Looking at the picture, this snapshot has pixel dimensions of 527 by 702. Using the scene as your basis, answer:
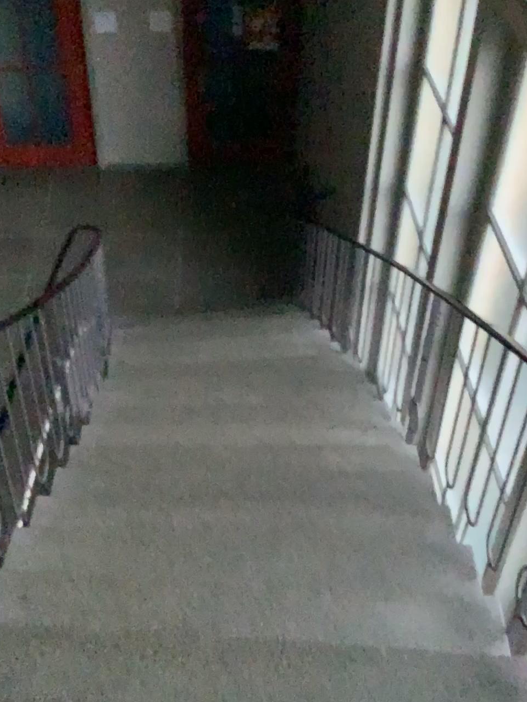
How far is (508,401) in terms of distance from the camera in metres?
4.15

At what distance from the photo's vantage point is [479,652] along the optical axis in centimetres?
245

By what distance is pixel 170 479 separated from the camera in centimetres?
367

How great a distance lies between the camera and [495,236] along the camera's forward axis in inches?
163

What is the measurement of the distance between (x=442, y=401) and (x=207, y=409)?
125 centimetres

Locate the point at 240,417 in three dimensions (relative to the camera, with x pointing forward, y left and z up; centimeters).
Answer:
(452, 12, -34)

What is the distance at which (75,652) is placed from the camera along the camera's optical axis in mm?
2330

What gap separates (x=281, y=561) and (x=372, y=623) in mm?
459

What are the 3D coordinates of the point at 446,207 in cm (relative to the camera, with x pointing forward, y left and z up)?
(445, -91, 72)

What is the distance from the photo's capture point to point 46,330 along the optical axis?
12.4ft

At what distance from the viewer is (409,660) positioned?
2.40 m

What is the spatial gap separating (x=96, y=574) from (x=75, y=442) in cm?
134

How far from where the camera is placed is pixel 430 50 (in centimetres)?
487

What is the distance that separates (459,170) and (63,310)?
2029 millimetres

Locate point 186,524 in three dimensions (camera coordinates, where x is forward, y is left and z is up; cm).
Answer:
(323, 28, -64)

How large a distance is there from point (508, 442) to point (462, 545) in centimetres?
88

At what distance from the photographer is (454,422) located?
4584 mm
